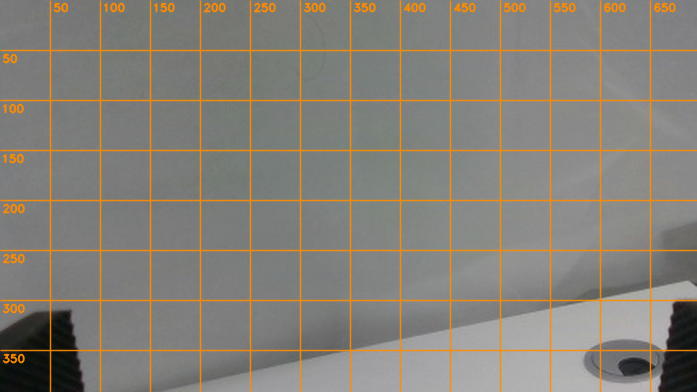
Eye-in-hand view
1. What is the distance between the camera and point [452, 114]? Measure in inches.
Around 23.8 inches
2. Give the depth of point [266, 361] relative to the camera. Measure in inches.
Around 24.8 inches
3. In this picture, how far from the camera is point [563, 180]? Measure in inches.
Around 25.2 inches
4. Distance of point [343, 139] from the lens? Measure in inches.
Around 23.3 inches
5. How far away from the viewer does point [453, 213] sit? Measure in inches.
Around 24.7 inches
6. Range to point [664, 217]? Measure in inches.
Around 26.4 inches
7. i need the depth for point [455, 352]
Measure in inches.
Around 23.2 inches
